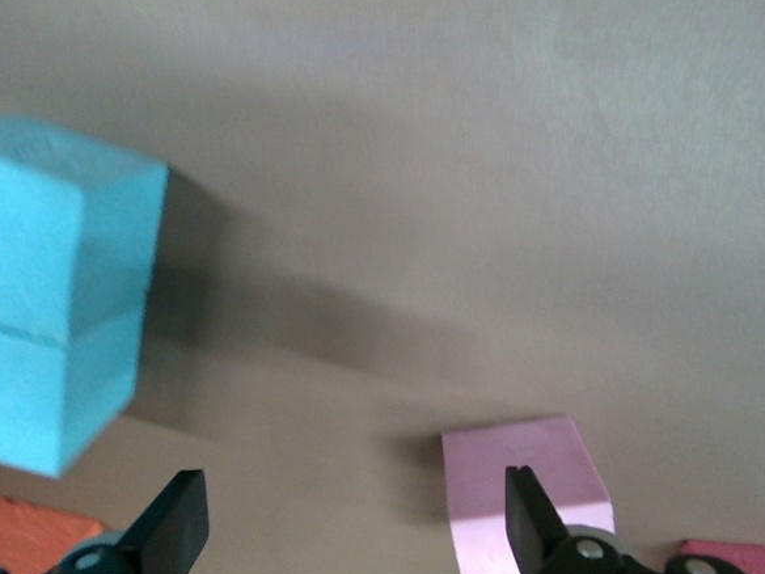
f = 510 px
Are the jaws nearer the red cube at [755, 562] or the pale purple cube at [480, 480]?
the pale purple cube
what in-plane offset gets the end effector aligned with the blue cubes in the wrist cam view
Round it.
left 10 cm, up 5 cm
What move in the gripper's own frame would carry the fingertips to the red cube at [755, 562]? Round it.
right 20 cm, down 9 cm, forward 8 cm
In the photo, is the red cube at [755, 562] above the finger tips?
no
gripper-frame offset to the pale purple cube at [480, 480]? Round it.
right 5 cm, down 3 cm, forward 5 cm
